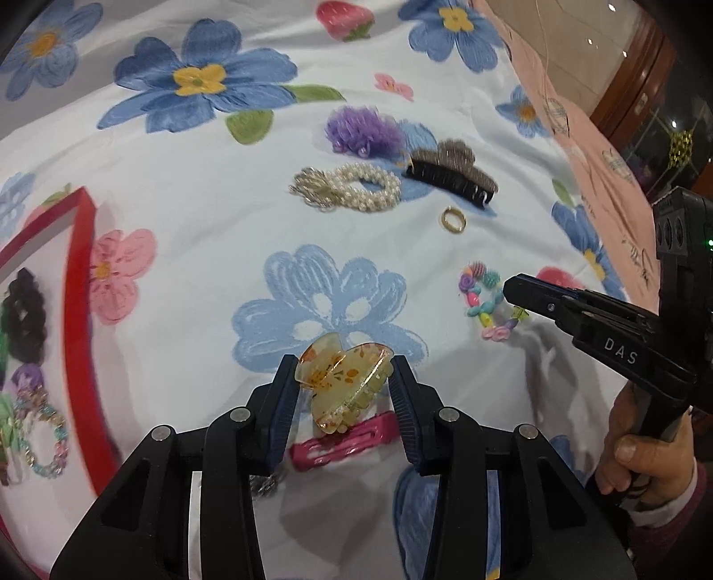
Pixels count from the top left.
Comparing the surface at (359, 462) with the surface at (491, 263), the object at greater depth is the surface at (491, 263).
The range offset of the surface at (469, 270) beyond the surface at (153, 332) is 69 millimeters.
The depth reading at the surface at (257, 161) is 207 millimeters.
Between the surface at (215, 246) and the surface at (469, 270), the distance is 187 millimeters.
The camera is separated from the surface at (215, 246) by 163 millimeters.
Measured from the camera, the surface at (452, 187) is 242 millimeters away.
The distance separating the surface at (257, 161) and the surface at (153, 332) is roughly 160 millimeters.
